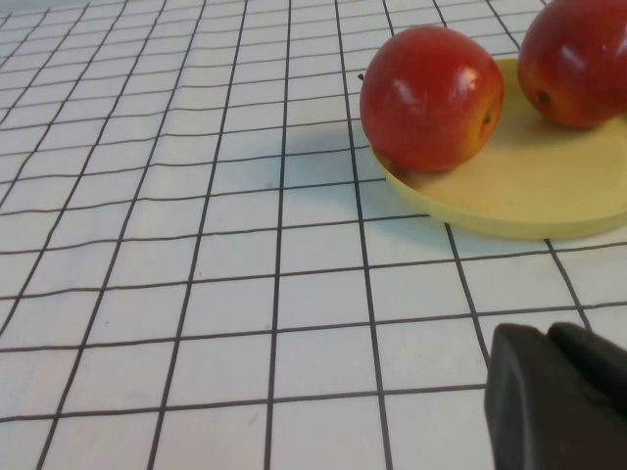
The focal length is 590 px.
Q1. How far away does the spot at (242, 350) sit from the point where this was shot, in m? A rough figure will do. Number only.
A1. 0.29

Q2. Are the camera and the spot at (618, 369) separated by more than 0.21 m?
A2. No

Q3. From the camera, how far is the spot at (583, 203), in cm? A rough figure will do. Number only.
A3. 33

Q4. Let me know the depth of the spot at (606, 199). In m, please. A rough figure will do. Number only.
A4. 0.33

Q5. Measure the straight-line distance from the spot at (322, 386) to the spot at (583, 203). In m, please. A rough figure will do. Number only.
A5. 0.18

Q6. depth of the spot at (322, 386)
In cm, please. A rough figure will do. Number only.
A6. 27

